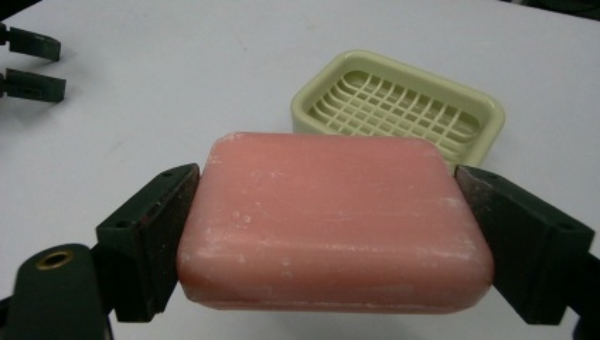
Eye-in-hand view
What's the camera's distance to the ribbed soap dish seen at (488, 118)? In centimetres, please. Leave out the unit.
18.8

What's the 3D distance the smooth pink soap bar seen at (333, 224) to the ribbed soap dish seen at (488, 118)? In centimetres, please. Leave out the unit.
16.4

Find the distance between the smooth pink soap bar seen at (333, 224) and the camera. In centimetres, please. Leave out the unit.
7.3

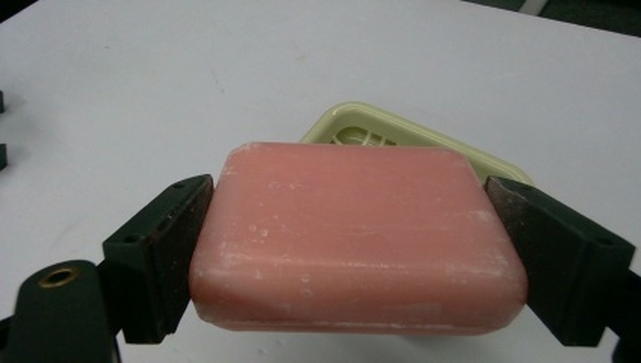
What's the camera's distance to pixel (584, 301)? In centimetres, please. Leave out the unit.
6.5

What's the 3D distance pixel (351, 43) to pixel (177, 139)? In centimetres, please. Leave out the unit.
16.3

Find the distance between pixel (141, 200) and the camera. In centimetres, please. Leave out the unit.
22.5

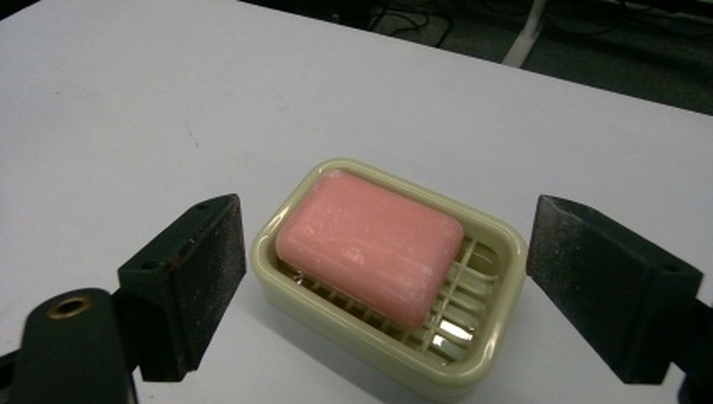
What's the camera's distance to the cream soap dish seen at (278, 292)? In centimetres, please. Leave out the unit.
17.1

What's the 3D distance pixel (582, 192) to pixel (177, 37)? In centimetres, please. Leave out the unit.
37.4

Find the distance between pixel (411, 17) and the camera. In centimetres, please. Leave out the unit.
158.5

